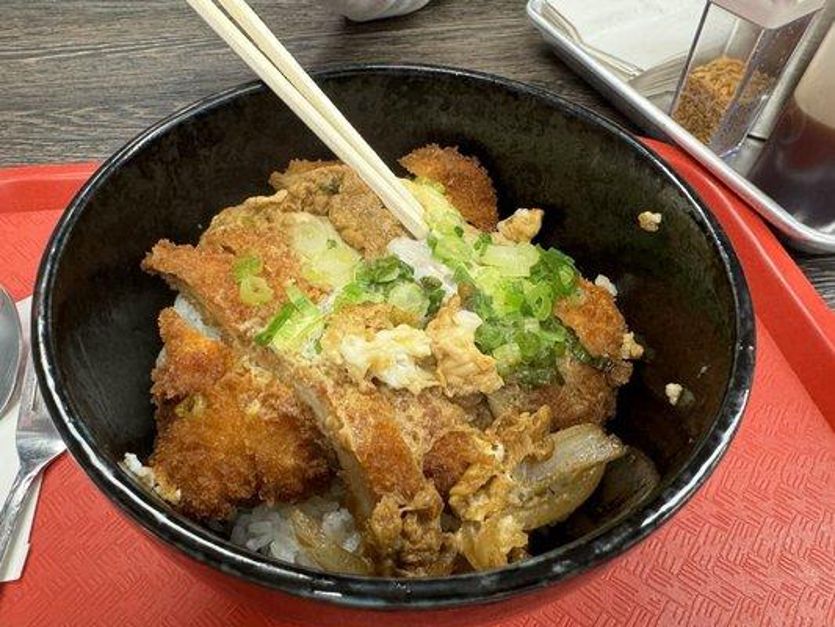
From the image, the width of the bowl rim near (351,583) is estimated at 15 centimetres.
